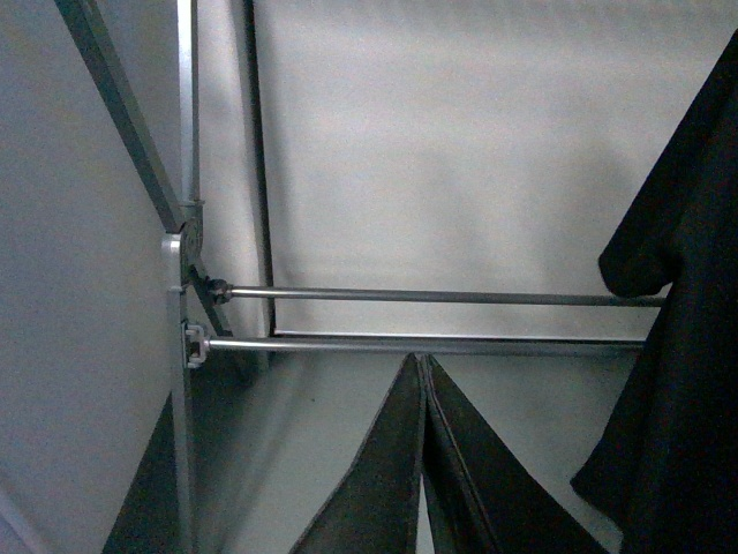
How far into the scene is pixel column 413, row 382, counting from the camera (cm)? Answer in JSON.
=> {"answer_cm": 8.7}
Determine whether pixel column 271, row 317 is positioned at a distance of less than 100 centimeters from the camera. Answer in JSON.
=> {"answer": false}
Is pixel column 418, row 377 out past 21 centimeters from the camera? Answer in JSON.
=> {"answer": false}
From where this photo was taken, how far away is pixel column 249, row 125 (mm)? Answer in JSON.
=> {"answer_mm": 1182}
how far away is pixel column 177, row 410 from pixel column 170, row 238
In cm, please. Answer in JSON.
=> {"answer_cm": 34.7}
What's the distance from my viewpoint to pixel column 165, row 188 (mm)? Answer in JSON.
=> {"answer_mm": 725}
